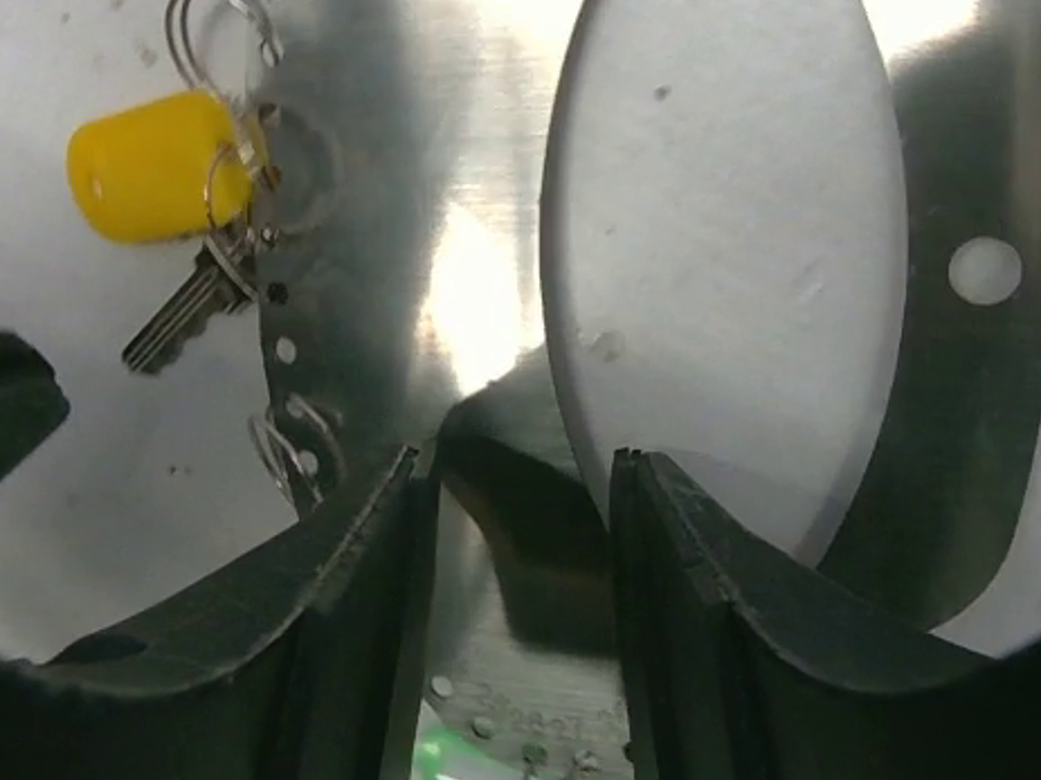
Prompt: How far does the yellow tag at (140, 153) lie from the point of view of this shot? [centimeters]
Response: About 16.6 centimeters

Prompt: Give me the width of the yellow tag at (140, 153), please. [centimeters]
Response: About 2.3 centimeters

